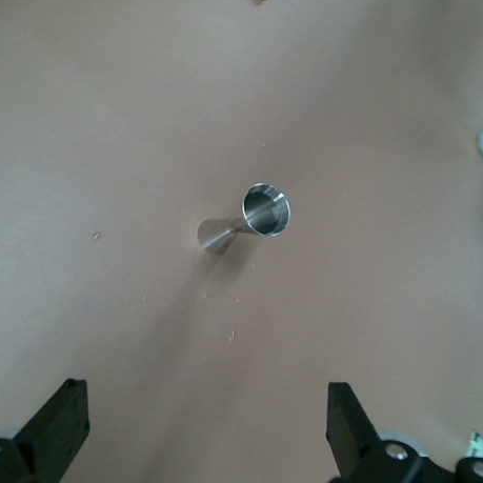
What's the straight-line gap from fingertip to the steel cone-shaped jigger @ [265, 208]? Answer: Approx. 24 cm.
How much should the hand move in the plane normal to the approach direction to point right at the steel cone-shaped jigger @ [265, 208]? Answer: Right by 4 cm, up by 7 cm.
